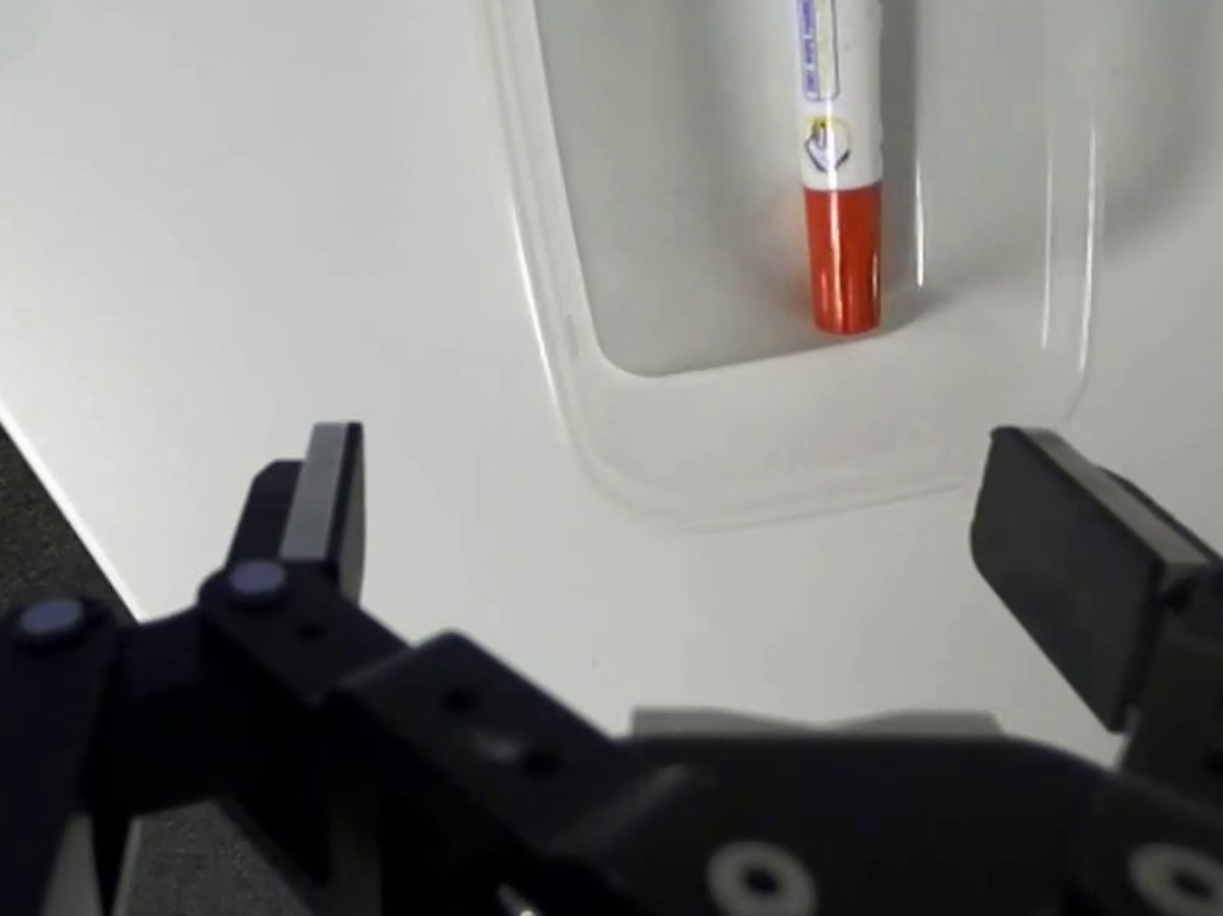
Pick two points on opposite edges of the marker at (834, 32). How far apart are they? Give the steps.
Physical size ≈ 1.9 cm
Edges: (792, 36), (881, 29)
Size in pixels = √((881 − 792)² + (36 − 29)²) = 89 px
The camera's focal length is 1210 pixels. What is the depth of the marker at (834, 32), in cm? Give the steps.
Depth = focal length × physical size ÷ size in pixels = 1210 × 1.9 ÷ 89 = 25.8 cm
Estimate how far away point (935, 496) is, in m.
0.323
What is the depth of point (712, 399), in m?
0.311
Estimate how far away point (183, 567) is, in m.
0.324
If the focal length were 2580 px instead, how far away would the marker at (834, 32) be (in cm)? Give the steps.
Depth = focal length × physical size ÷ size in pixels = 2580 × 1.9 ÷ 89 = 55.1 cm
